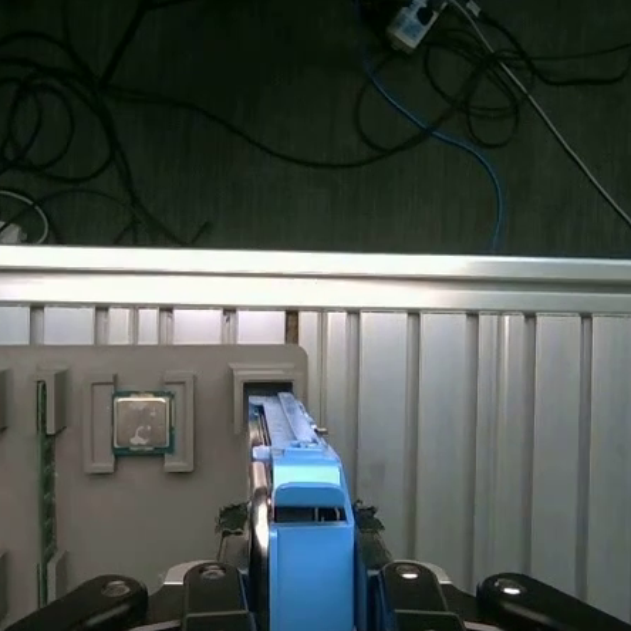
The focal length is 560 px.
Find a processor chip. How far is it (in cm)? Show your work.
Position in the image: (144, 415)
Endpoints: (142, 392), (142, 454)
Span in the image = 454 - 392 = 62 px
Actual span ~ 3.6 cm
Depth = focal length * actual span / span in the image = 560 * 3.6 / 62 = 32.5 cm
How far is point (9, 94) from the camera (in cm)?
114.6
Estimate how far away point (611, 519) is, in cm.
37.4
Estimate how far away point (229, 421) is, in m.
0.345
